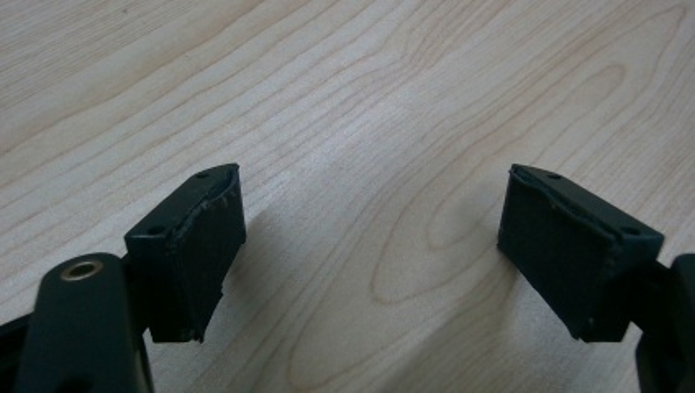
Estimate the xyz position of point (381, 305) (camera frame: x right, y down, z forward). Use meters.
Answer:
(0.009, 0.029, 0.093)

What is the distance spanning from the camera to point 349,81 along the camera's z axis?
0.410 ft

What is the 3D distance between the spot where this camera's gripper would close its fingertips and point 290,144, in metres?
0.04

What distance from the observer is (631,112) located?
12.1 cm

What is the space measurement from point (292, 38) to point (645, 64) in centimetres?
13.1

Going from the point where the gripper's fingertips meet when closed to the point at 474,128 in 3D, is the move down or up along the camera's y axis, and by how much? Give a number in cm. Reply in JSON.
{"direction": "up", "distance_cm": 2.9}

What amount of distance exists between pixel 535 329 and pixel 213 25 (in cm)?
14.9

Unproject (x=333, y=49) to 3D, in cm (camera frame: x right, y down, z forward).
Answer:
(-0.5, -5.4, 13.1)

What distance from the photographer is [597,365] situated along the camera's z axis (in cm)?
8.5

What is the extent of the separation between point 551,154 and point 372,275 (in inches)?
2.77

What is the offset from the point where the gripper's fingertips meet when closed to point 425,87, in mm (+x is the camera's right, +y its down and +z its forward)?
(17, -45, 12)

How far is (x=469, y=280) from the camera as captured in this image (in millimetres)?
96

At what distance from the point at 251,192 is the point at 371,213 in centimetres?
3.6

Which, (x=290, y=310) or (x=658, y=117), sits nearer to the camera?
(x=290, y=310)

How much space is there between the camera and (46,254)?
0.320 ft

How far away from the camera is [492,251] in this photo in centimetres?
10.0

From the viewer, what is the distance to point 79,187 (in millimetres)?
107

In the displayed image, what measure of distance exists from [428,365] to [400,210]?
42 millimetres

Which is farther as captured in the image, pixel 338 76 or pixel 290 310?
pixel 338 76

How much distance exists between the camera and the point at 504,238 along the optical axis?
0.10m

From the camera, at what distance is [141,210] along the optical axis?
104 mm

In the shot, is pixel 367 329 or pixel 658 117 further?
pixel 658 117

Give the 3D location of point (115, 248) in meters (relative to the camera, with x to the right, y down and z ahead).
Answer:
(-0.065, 0.015, 0.100)

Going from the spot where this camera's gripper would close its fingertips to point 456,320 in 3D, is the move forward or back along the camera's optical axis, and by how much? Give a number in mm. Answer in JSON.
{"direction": "back", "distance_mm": 21}

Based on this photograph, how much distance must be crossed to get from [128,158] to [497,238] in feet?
0.38
